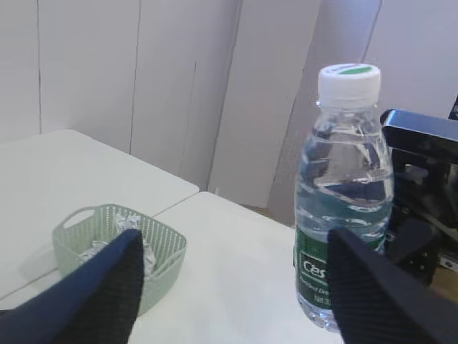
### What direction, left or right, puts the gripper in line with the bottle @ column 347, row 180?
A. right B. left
A

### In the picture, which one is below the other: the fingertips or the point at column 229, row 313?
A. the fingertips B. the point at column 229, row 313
B

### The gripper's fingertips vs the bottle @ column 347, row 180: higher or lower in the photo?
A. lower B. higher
A

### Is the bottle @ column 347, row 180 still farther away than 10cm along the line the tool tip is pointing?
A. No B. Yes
A

